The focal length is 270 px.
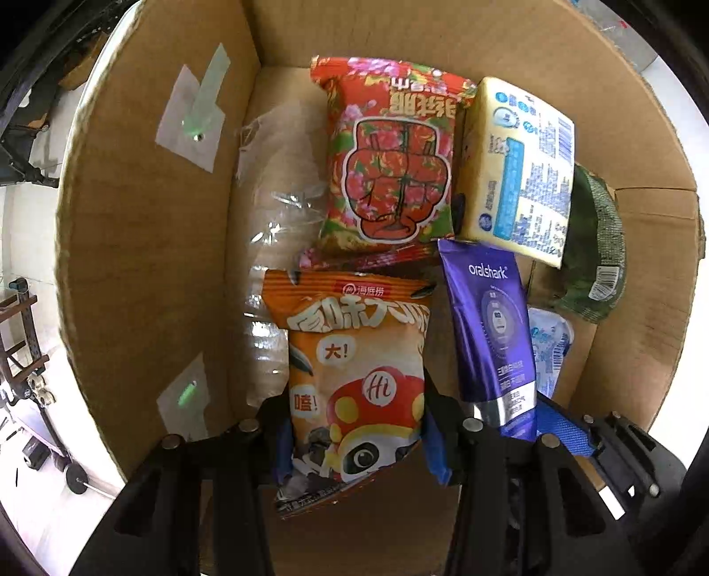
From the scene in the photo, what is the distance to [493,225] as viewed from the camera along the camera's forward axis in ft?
0.335

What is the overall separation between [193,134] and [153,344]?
0.070 metres

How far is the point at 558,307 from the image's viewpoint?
0.522ft

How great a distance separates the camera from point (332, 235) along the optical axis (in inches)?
4.11

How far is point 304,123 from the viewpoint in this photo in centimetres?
10.7

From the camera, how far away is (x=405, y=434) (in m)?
0.079

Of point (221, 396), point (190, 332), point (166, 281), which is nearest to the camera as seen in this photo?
point (166, 281)

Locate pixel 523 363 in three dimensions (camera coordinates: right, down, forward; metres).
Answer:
(0.079, 0.030, 0.110)

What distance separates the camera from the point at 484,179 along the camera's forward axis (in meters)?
0.099

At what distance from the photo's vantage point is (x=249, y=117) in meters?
0.101

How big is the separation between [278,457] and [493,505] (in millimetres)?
58

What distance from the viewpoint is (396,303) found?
87 millimetres

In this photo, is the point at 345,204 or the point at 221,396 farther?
the point at 221,396

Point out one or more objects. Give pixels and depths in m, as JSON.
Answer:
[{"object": "cardboard box", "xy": [146, 248], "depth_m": 0.058}, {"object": "red floral snack bag", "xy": [390, 154], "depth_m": 0.092}, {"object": "yellow tissue pack", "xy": [518, 169], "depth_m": 0.091}, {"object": "orange snack bag", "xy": [355, 376], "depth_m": 0.080}]

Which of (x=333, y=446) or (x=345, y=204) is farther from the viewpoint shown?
(x=345, y=204)

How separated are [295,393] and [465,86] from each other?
0.139 meters

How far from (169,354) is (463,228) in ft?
0.414

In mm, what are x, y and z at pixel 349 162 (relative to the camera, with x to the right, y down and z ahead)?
(-2, -52, 93)
